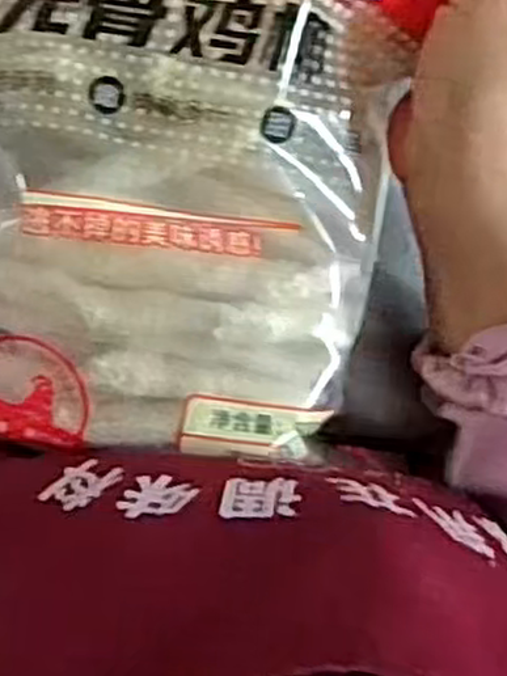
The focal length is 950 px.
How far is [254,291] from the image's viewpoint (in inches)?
14.55

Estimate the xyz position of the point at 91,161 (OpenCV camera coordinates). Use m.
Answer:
(-0.064, -0.069, 0.364)

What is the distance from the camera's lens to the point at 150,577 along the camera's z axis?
285 millimetres

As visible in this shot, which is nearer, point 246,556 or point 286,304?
point 246,556

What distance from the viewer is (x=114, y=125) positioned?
360 millimetres

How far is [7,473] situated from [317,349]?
13.4cm

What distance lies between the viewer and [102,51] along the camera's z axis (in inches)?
14.03

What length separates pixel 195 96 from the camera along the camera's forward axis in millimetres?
359

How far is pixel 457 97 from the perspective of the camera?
14.37 inches

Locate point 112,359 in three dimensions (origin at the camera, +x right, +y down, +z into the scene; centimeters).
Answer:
(-5.5, 0.8, 36.2)

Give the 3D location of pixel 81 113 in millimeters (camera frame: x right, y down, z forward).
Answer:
(-66, -86, 357)

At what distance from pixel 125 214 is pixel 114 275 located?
0.078 feet

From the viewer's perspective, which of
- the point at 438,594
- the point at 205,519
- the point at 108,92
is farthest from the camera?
the point at 108,92

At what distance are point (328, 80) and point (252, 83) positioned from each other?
0.116ft

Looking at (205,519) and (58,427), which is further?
(58,427)

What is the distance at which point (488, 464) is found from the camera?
40.5 centimetres

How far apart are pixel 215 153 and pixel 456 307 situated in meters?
0.121

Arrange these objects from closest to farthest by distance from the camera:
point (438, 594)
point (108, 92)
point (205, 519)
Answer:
point (438, 594) < point (205, 519) < point (108, 92)

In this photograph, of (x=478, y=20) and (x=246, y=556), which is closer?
(x=246, y=556)

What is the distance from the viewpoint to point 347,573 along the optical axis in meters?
0.273

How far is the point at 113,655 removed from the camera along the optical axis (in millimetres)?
257

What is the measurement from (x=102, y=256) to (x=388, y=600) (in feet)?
0.551

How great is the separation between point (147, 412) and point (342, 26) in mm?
174
